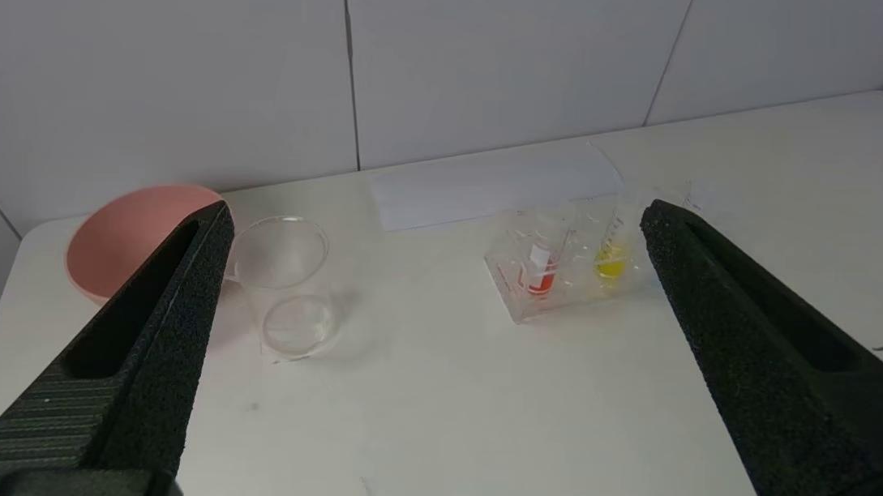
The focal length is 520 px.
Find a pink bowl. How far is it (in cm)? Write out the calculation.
Location: (122, 233)
Edge pixels: (73, 281), (180, 185)
Size in pixels = sqrt((180 - 73)**2 + (281 - 185)**2) = 144 px
True size ~ 13.3 cm
Distance = focal length * true size / size in pixels = 520 * 13.3 / 144 = 48.0 cm
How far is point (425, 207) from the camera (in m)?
0.602
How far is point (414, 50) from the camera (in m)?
0.560
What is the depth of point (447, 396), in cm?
44.6
